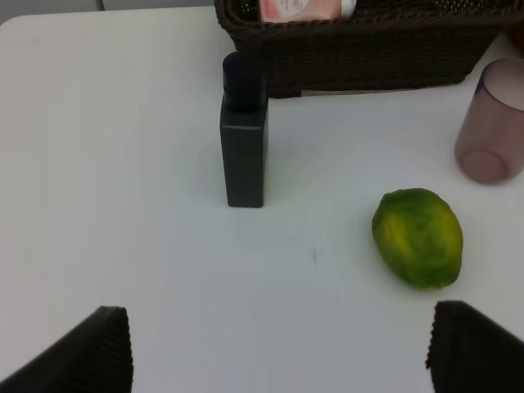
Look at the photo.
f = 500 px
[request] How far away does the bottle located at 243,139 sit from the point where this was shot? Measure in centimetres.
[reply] Depth: 37.2 centimetres.
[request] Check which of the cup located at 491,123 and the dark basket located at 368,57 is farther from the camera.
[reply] The dark basket, it's more distant.
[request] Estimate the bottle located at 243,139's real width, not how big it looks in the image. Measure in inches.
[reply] Probably around 1.4 inches.
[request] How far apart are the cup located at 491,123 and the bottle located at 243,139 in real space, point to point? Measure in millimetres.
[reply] About 210 millimetres, straight-line.
